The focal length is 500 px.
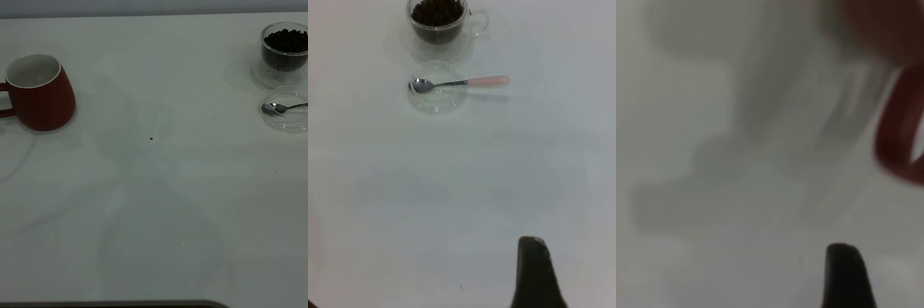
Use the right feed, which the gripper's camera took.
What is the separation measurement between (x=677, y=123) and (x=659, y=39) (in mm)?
36

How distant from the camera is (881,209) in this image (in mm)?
229

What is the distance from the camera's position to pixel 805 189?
0.741ft

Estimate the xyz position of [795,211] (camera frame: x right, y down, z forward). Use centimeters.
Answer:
(1.2, 2.7, 22.8)

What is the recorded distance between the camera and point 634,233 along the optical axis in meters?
0.229

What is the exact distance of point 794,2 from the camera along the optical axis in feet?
0.681

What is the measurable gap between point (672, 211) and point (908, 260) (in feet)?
0.368

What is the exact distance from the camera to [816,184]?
0.225 m

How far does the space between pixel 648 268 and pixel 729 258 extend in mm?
38

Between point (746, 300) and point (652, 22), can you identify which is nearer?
point (652, 22)

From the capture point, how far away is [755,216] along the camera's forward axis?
0.228m

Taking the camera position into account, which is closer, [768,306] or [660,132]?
[660,132]

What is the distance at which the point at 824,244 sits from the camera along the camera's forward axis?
0.233 meters

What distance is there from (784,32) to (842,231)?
93 millimetres

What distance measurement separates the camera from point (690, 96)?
21.5 centimetres

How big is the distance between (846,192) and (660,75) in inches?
3.81

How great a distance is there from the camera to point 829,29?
0.210m

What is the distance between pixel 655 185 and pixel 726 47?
69 mm

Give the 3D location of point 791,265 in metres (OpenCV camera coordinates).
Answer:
(0.010, 0.053, 0.234)

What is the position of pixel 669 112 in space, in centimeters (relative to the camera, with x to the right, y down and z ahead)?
(-4.4, -1.8, 21.7)
